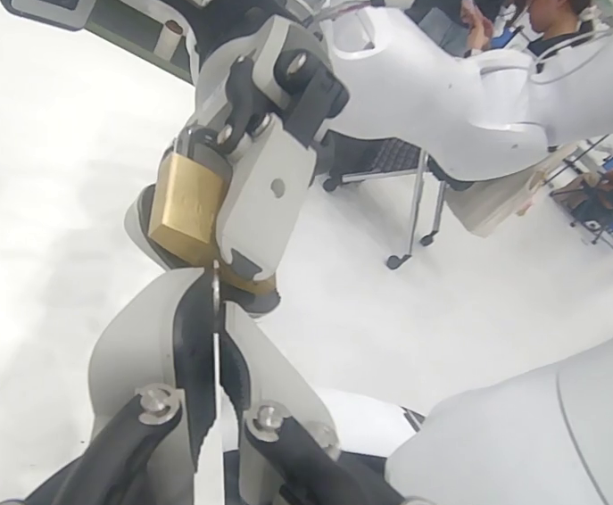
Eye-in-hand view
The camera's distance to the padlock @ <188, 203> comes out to 12.4 cm.
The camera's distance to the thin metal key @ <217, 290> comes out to 12.4 cm.
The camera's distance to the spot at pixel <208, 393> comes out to 11.2 cm.
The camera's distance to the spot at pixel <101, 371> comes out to 9.4 cm.
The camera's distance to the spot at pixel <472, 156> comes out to 48.5 cm.
